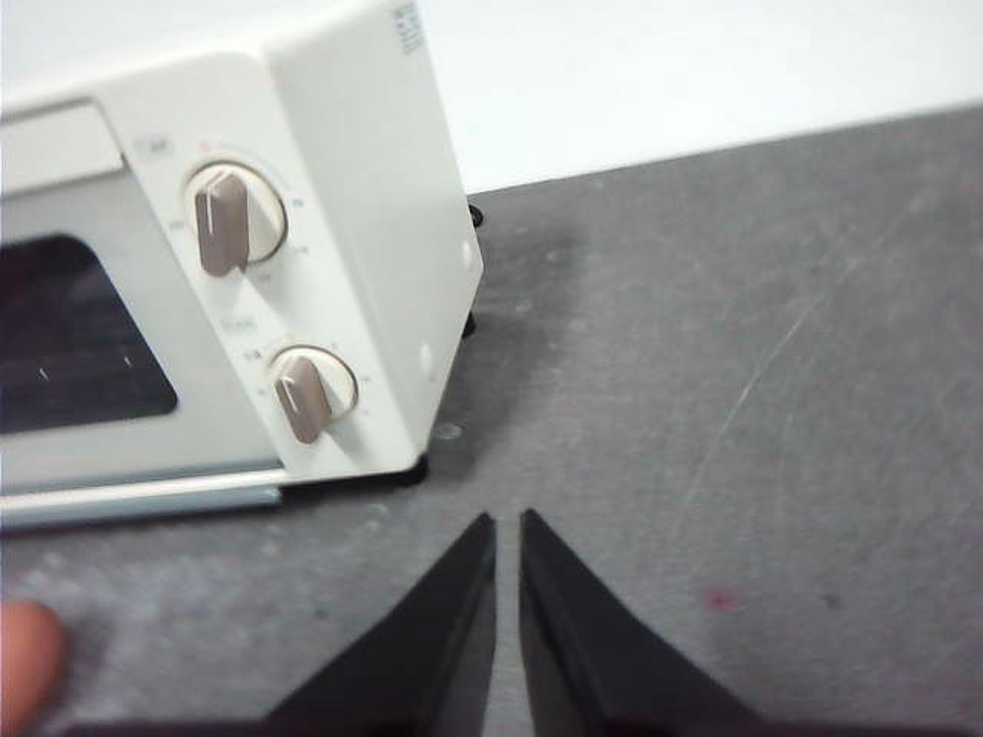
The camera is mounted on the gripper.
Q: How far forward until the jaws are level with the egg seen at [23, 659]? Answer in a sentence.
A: The approach depth from the fingertips to the egg seen at [23, 659] is about 102 mm.
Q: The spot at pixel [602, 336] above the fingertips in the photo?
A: Yes.
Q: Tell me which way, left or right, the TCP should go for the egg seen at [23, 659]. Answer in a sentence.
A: In the photo, the egg seen at [23, 659] is found to the left of the gripper.
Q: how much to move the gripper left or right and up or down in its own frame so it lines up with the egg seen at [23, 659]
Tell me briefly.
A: Shift 184 mm to the left and 128 mm down.
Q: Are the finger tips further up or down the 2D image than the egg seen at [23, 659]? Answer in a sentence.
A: The finger tips are further up in the 2D image.
